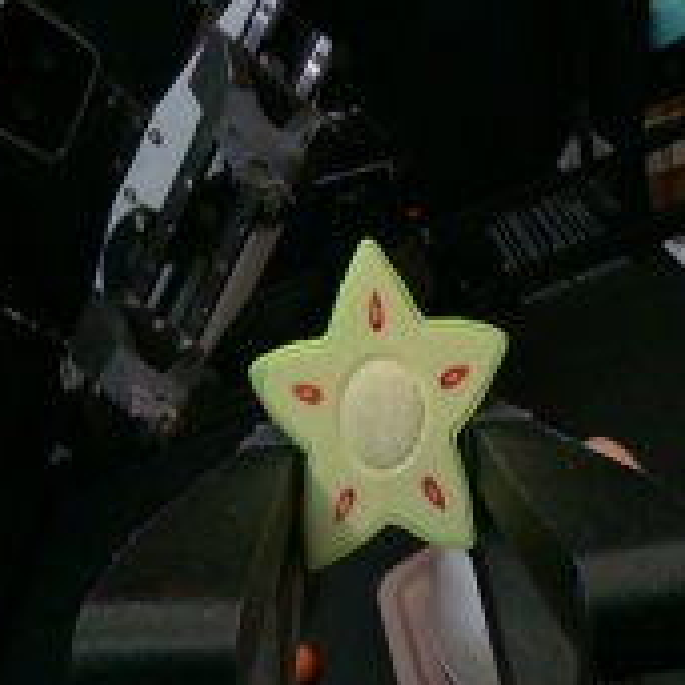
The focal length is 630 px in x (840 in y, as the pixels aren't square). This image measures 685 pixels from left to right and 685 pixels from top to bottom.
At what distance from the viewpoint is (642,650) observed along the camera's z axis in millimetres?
71

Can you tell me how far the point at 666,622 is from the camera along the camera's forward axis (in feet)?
0.232

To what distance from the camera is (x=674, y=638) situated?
2.78 inches

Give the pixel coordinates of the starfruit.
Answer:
(378, 398)

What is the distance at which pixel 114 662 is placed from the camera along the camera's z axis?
0.234 feet

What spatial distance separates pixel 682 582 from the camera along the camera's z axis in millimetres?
71
